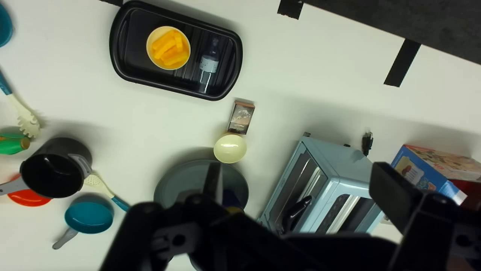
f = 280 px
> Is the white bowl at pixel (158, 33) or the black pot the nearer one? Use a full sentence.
Looking at the white bowl at pixel (158, 33) and the black pot, what sits nearer the lens is the white bowl.
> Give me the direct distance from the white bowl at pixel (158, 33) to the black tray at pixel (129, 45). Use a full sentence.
The 3D distance between the white bowl at pixel (158, 33) and the black tray comes to 6.6 cm.
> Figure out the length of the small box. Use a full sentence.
The real-world length of the small box comes to approximately 8.7 cm.
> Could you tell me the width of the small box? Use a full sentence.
The span of the small box from edge to edge is 4.9 cm.
